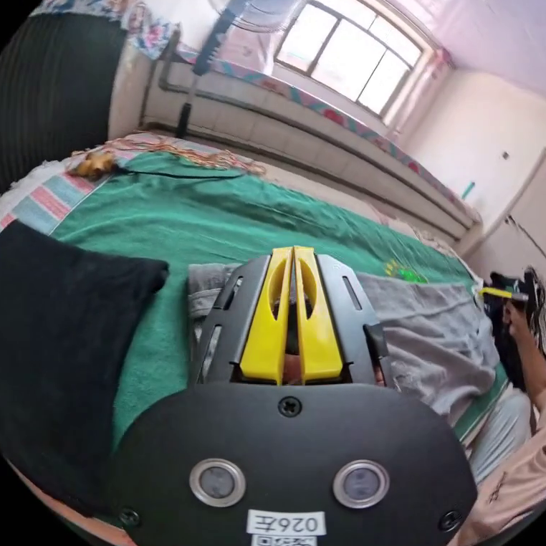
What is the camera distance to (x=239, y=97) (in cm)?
99.2

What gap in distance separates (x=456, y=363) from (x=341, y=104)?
4004 millimetres

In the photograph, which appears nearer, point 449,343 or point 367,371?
point 367,371

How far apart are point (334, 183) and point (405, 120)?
311.8cm

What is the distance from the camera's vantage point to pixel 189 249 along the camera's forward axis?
40.4 cm

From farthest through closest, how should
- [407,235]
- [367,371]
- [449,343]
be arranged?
1. [407,235]
2. [449,343]
3. [367,371]

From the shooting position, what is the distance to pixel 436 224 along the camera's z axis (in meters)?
1.948

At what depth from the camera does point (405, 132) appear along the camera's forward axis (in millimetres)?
2818

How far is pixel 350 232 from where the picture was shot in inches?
26.80

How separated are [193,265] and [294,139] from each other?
4.337 ft

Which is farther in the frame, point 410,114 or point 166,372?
point 410,114

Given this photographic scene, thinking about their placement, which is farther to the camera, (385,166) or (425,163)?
(425,163)

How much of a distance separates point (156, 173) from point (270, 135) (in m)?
1.028

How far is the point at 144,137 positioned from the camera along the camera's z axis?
673 millimetres

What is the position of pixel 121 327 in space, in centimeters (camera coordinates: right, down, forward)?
(-20.3, 7.7, 22.7)

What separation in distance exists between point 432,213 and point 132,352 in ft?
8.851

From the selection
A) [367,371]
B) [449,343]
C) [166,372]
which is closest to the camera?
[367,371]

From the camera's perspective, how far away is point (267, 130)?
1.180 metres

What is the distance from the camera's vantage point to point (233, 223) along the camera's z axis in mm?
515

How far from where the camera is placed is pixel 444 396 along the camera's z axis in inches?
11.43

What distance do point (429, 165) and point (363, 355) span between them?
166.70 inches

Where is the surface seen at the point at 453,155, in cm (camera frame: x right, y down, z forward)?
(305.2, -194.9, 215.7)

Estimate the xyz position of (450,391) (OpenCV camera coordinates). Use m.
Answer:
(0.388, 0.286, 0.304)
